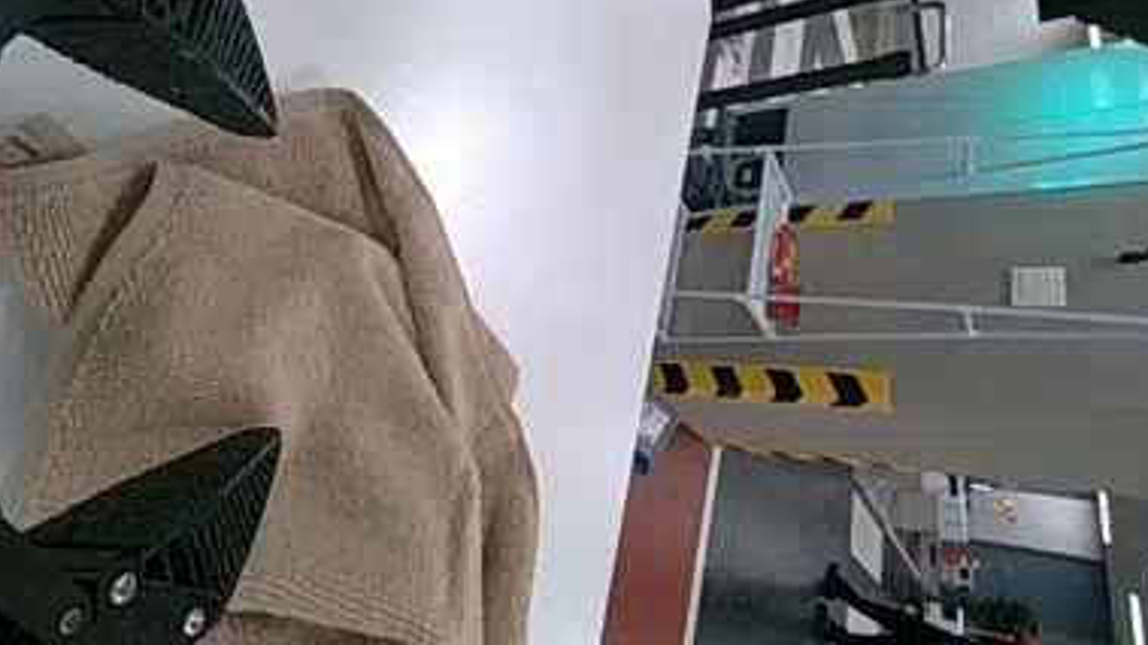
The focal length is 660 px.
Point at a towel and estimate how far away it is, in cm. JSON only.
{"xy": [237, 267], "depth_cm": 24.8}
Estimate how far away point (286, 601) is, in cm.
21.6
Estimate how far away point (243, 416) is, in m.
0.238
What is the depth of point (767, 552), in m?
3.691
